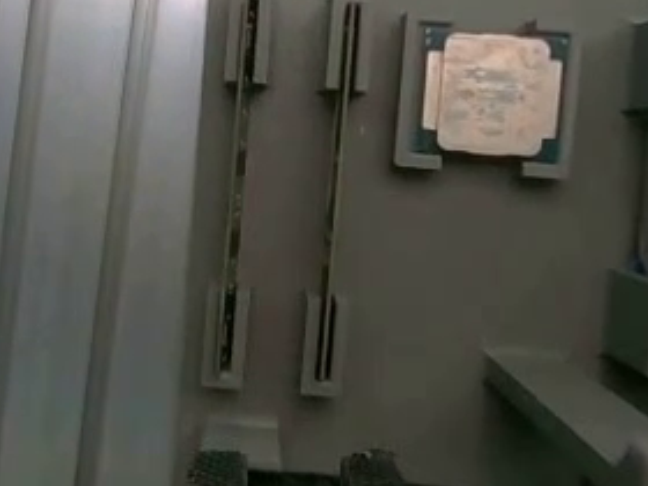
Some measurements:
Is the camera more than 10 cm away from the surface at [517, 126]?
yes
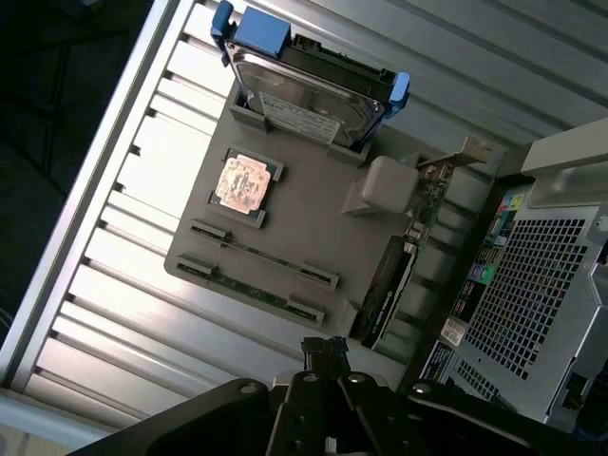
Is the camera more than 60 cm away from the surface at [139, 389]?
no
